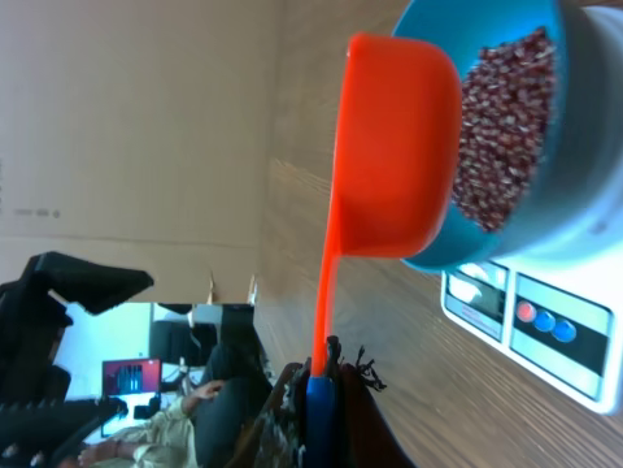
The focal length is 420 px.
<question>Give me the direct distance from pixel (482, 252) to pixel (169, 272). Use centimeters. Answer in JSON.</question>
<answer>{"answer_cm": 94.9}</answer>
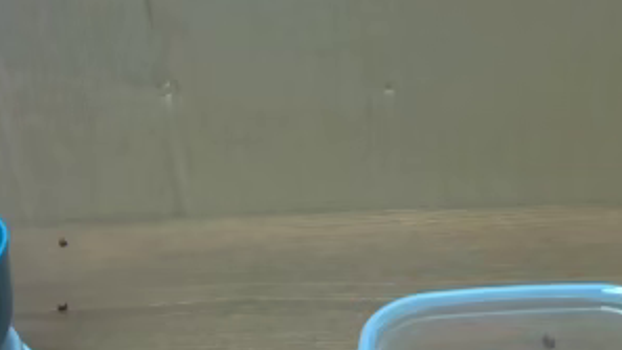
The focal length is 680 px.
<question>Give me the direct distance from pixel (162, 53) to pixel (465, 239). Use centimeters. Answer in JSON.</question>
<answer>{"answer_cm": 29.9}</answer>
